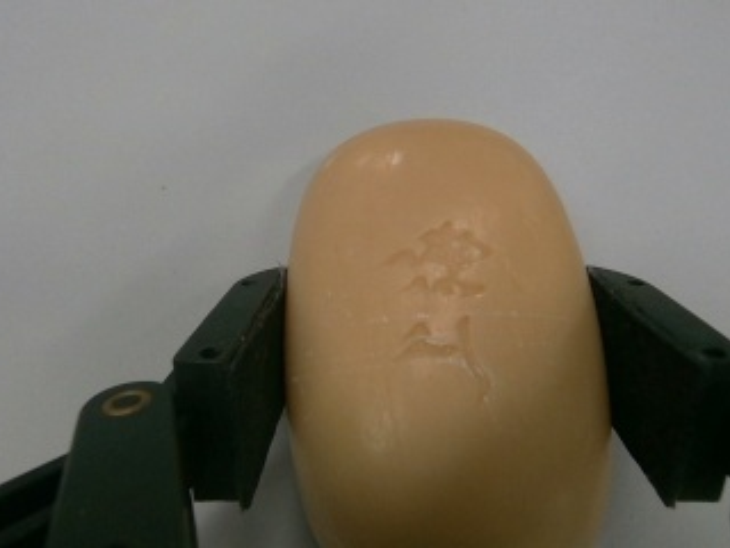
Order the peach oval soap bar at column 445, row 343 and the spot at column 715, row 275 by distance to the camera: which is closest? the peach oval soap bar at column 445, row 343
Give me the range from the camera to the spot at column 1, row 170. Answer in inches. 5.1 inches
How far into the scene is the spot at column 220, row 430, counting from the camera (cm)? 6.8 centimeters
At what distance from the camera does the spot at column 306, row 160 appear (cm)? 12.6 centimeters
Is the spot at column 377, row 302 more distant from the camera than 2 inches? yes
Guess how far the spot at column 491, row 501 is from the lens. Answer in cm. 6.7 centimeters
